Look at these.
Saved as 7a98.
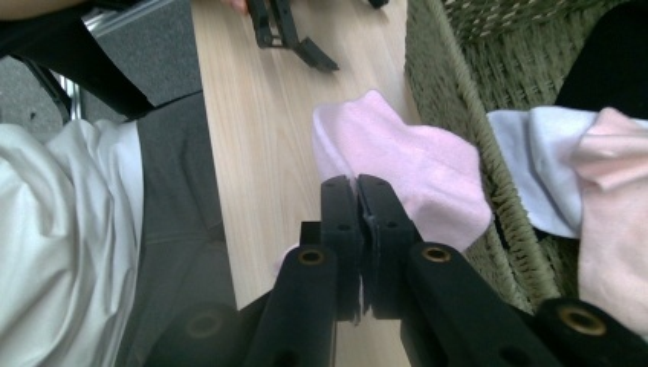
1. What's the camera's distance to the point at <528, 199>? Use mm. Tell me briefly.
The point at <528, 199> is at a depth of 228 millimeters.
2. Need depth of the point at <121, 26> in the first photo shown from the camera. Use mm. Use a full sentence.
In camera coordinates, the point at <121, 26> in the first photo shown has a depth of 1358 millimeters.
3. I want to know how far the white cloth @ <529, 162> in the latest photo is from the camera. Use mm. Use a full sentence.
The scene depth at the white cloth @ <529, 162> in the latest photo is 228 millimeters.
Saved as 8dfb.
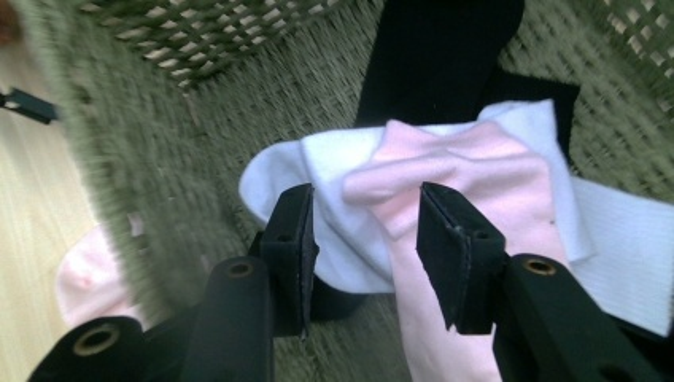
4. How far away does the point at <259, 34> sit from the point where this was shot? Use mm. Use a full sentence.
From the lens, the point at <259, 34> is about 210 millimeters away.
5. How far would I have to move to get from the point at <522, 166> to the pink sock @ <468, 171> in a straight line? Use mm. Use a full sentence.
The distance from the point at <522, 166> to the pink sock @ <468, 171> is 30 millimeters.
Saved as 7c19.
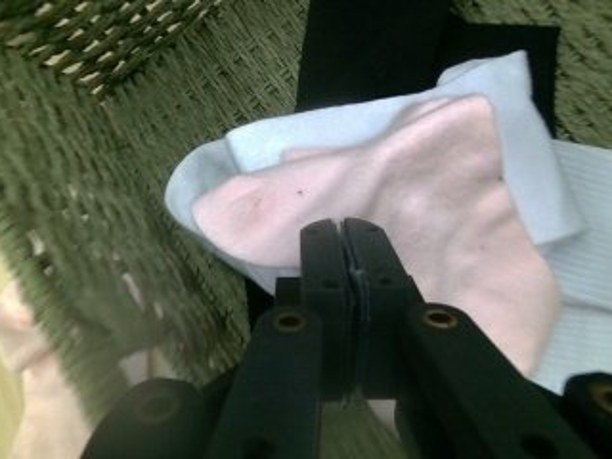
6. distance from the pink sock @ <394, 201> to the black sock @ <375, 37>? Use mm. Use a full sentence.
The pink sock @ <394, 201> and the black sock @ <375, 37> sit about 100 millimeters from each other.
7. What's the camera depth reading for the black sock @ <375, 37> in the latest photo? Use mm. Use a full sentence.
The distance between the lens and the black sock @ <375, 37> in the latest photo is 196 millimeters.
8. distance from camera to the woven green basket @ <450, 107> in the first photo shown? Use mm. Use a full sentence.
The woven green basket @ <450, 107> in the first photo shown is at a depth of 192 millimeters.
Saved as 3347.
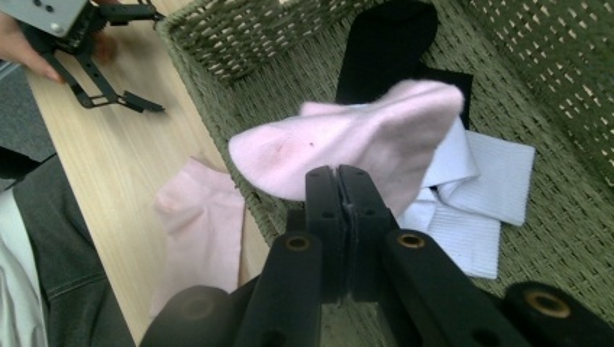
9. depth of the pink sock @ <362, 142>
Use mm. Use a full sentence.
From where the picture was taken, the pink sock @ <362, 142> is about 130 millimeters away.
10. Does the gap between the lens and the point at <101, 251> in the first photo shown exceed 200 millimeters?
Yes.
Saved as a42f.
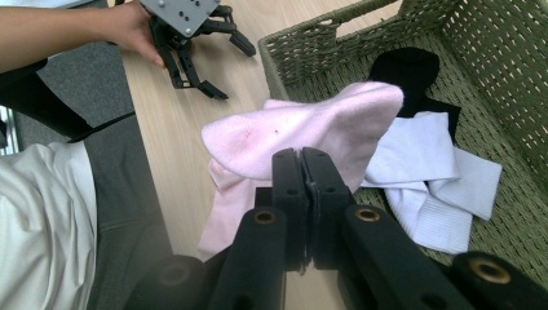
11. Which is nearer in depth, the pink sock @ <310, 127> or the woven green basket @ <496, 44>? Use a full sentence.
Of the woven green basket @ <496, 44> and the pink sock @ <310, 127>, the one nearer the lens is the pink sock.
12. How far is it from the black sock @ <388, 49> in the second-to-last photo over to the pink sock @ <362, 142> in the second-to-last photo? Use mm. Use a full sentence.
The distance of the black sock @ <388, 49> in the second-to-last photo from the pink sock @ <362, 142> in the second-to-last photo is about 198 millimeters.
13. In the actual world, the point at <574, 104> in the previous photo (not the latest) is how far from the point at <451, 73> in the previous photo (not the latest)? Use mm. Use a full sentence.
The point at <574, 104> in the previous photo (not the latest) and the point at <451, 73> in the previous photo (not the latest) are 98 millimeters apart.
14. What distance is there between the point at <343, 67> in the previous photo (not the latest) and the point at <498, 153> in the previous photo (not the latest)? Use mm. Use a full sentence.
The real-world distance between the point at <343, 67> in the previous photo (not the latest) and the point at <498, 153> in the previous photo (not the latest) is approximately 160 millimeters.
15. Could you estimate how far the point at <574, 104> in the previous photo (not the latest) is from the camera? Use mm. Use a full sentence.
The estimated depth of the point at <574, 104> in the previous photo (not the latest) from the camera is 253 millimeters.
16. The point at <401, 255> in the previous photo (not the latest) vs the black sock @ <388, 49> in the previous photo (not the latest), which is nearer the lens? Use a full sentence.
Depth-wise, of the point at <401, 255> in the previous photo (not the latest) and the black sock @ <388, 49> in the previous photo (not the latest), the nearer is the point at <401, 255> in the previous photo (not the latest).
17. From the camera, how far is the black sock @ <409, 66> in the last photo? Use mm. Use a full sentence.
From the lens, the black sock @ <409, 66> in the last photo is about 365 millimeters away.
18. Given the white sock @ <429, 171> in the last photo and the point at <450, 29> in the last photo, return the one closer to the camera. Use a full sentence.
Between the white sock @ <429, 171> in the last photo and the point at <450, 29> in the last photo, the one that comes first in depth is the white sock @ <429, 171> in the last photo.
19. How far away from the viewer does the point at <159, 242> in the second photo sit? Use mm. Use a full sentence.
The estimated depth of the point at <159, 242> in the second photo from the camera is 113 millimeters.
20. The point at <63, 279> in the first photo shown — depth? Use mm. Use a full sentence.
By my estimate, the point at <63, 279> in the first photo shown is 314 millimeters from the camera.
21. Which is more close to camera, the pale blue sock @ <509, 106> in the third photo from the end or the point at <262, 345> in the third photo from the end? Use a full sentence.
Between the pale blue sock @ <509, 106> in the third photo from the end and the point at <262, 345> in the third photo from the end, the one that comes first in depth is the point at <262, 345> in the third photo from the end.
